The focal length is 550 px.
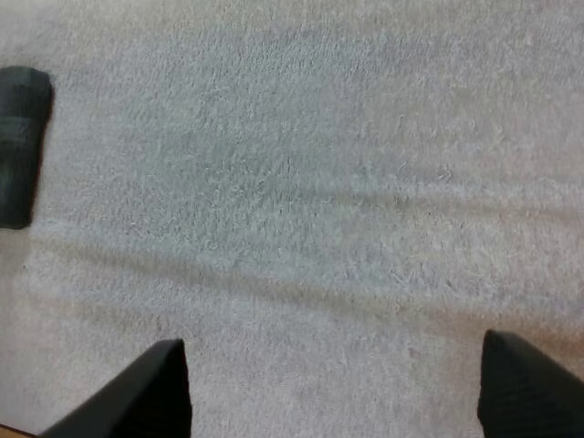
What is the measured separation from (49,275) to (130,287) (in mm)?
91

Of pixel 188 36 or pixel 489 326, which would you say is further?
pixel 188 36

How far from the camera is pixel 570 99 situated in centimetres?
35.7

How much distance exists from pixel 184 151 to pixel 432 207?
222 millimetres

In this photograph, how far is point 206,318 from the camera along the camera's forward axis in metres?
0.43

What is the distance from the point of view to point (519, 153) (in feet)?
1.19

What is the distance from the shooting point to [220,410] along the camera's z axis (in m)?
0.40

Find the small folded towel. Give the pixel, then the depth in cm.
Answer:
[22,147], 52.0 cm

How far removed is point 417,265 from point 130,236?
0.816 feet

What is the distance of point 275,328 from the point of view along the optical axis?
401 millimetres

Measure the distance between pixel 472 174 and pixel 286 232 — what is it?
13.8cm

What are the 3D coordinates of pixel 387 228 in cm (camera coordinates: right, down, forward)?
(6.1, 0.1, 38.4)

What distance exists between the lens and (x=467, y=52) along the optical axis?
39.6cm

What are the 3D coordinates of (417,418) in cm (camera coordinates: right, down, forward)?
(7.4, 11.8, 34.6)

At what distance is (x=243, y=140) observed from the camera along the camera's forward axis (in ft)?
1.50

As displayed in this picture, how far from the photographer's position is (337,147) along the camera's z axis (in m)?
0.42

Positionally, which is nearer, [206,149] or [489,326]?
[489,326]
